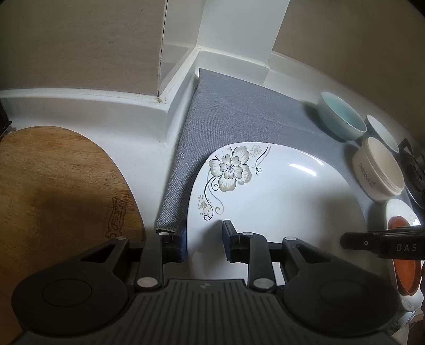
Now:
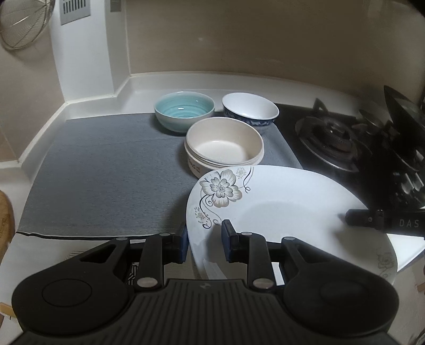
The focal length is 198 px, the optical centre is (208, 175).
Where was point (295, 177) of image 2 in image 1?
moved
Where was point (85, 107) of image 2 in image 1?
[225, 63]
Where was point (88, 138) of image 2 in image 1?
[247, 104]
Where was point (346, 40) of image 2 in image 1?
out of view
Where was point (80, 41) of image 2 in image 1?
out of view
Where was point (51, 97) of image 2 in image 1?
[193, 32]
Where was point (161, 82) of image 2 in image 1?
[289, 68]
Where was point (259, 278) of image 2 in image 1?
on the gripper
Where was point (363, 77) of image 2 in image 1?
out of view
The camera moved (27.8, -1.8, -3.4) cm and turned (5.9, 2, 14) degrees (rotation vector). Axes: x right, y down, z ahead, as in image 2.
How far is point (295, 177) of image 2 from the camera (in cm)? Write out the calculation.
Match in image 1: it moved, so can't triangulate
Depth ≈ 21.4 cm
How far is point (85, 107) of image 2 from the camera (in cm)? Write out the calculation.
Match in image 1: (225, 63)
Lens distortion: too large to triangulate
Depth ≈ 40.4 cm
